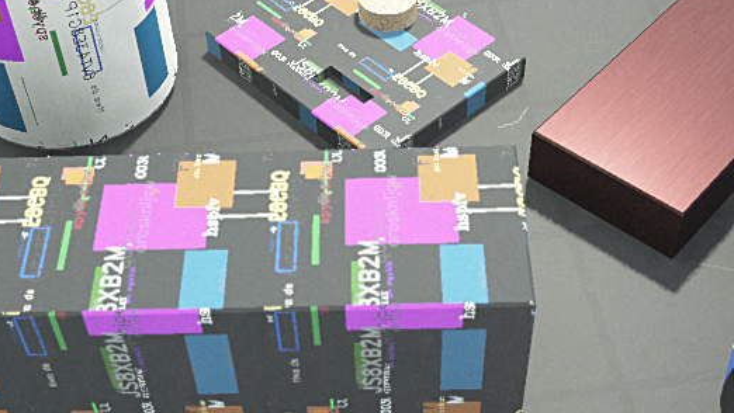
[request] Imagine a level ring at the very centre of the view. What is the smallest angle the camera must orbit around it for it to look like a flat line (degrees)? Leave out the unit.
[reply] 48
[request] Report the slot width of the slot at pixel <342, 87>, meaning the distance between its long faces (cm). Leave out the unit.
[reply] 1
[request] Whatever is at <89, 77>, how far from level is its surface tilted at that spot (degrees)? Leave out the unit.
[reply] 90
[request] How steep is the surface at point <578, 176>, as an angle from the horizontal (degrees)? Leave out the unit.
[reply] 90
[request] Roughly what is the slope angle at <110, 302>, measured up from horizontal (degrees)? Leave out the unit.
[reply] 1
